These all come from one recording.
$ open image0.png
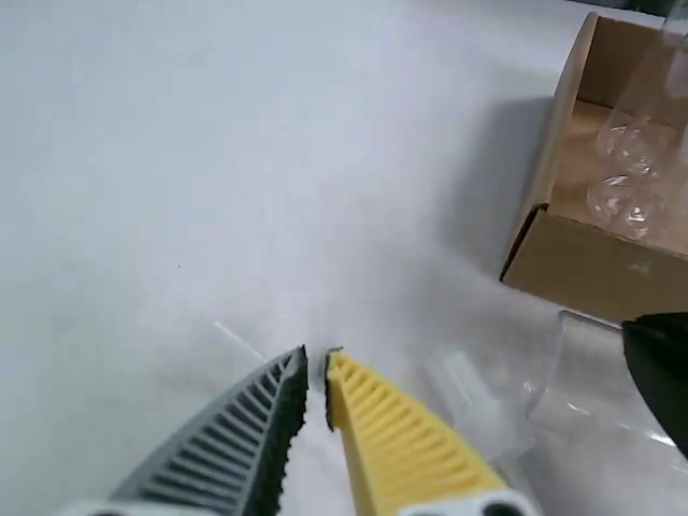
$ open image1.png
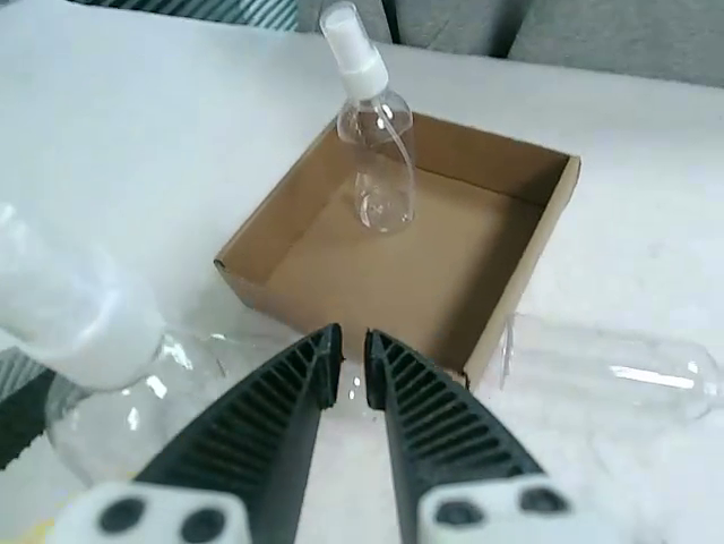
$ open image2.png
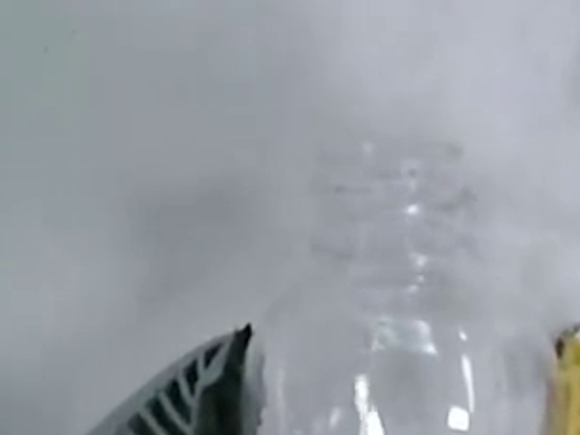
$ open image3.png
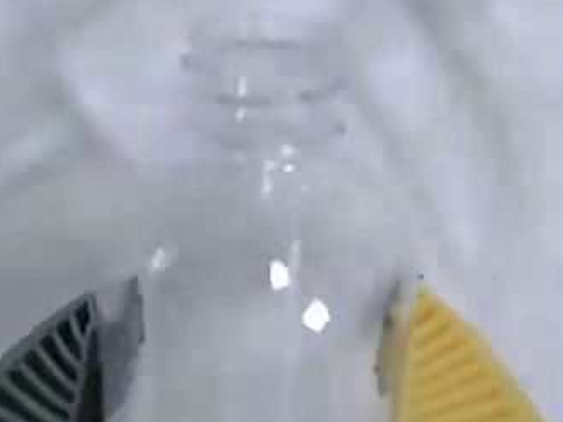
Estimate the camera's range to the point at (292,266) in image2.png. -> ~6.0 inches.
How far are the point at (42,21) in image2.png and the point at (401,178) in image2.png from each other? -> ~2.8 inches.
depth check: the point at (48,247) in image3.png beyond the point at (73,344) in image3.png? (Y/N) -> Y.
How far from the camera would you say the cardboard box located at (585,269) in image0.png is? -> ~8.3 inches.
